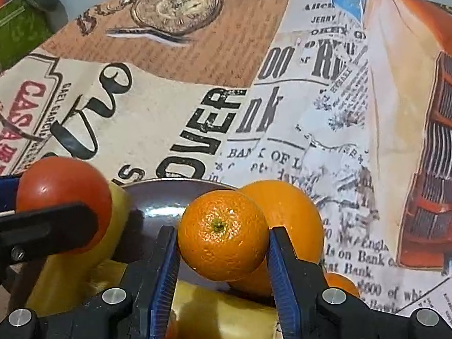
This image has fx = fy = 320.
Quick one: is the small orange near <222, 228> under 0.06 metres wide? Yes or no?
yes

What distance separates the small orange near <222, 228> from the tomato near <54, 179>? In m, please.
0.075 metres

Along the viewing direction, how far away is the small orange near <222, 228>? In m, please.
0.103 metres

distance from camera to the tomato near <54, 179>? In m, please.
0.122 metres

